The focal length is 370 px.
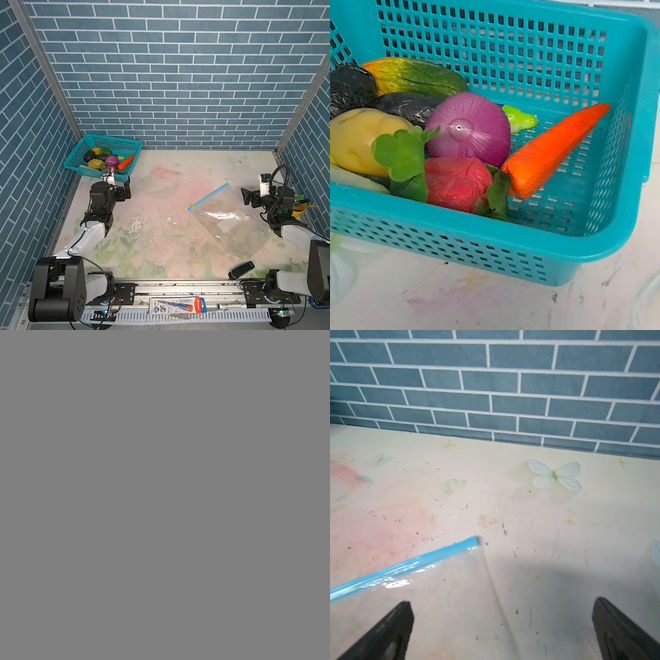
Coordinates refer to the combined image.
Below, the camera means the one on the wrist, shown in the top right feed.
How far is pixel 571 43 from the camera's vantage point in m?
0.38

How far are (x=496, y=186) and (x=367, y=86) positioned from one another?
0.19 meters

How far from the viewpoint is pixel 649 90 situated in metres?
0.26

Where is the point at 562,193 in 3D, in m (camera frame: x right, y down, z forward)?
(0.064, 0.026, 0.343)

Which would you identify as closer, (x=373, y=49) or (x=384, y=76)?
(x=384, y=76)

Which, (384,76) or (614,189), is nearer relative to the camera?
(614,189)

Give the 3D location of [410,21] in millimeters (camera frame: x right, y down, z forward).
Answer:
(-88, -148, 448)

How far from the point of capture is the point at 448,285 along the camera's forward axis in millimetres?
300

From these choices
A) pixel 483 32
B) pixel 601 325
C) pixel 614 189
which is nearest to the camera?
pixel 614 189

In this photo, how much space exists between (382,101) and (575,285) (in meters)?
0.25

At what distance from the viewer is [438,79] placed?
421 mm

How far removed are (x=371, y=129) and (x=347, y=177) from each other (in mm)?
40

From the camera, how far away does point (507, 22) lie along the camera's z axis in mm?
398

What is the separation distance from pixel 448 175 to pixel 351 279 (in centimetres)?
10.5

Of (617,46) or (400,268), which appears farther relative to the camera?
(617,46)

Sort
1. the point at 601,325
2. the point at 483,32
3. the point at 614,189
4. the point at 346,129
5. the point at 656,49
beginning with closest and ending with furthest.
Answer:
the point at 614,189 < the point at 601,325 < the point at 656,49 < the point at 346,129 < the point at 483,32

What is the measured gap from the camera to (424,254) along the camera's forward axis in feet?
1.02

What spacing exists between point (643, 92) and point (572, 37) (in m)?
0.14

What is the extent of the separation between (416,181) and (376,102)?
0.17m

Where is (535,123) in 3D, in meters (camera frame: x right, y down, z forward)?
(0.046, -0.041, 0.403)

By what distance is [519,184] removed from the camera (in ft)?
1.04

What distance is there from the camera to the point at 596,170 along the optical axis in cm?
35.7

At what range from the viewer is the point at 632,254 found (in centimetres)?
29.3
